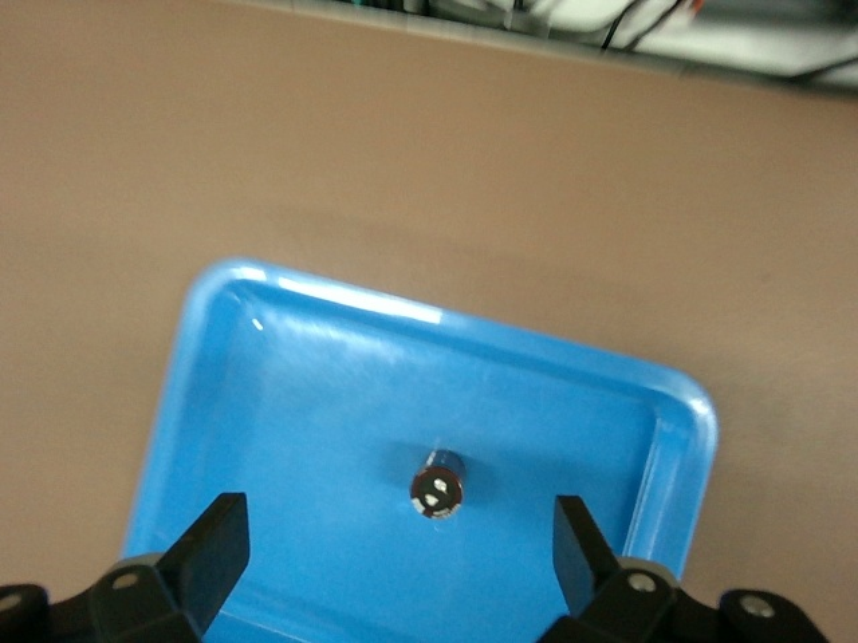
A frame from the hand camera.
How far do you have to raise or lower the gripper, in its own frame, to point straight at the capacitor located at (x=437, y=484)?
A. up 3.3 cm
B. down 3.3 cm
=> B
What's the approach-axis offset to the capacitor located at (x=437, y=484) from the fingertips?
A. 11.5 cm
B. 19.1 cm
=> A
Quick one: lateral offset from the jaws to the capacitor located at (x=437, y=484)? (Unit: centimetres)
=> right 1.3 cm
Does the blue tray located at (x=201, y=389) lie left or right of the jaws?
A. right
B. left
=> B
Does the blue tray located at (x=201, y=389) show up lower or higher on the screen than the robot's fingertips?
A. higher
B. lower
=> A
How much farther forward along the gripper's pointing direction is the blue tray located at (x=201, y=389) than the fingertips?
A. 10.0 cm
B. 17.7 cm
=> B
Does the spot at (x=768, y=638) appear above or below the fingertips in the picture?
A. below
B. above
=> A
